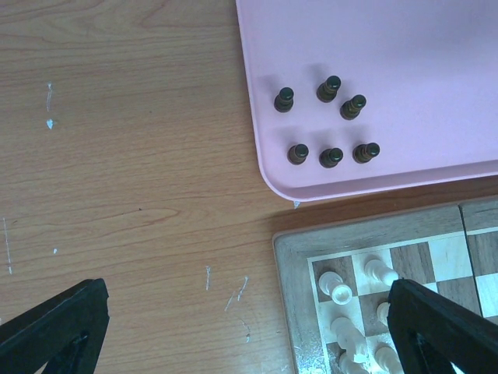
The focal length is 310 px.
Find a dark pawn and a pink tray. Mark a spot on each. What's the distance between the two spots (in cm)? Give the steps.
Dark pawn: at (352, 108), depth ≈ 23.8 cm
Pink tray: at (421, 58), depth ≈ 25.7 cm
Offset in the image plane ≈ 8.2 cm
Depth offset = 25.7 - 23.8 = 1.9 cm
Total distance = √(offset in the image plane² + depth offset²) = √(8.2² + 1.9²) = 8.4 cm
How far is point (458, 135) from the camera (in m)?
0.254
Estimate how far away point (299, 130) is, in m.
0.254
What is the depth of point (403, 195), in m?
0.253
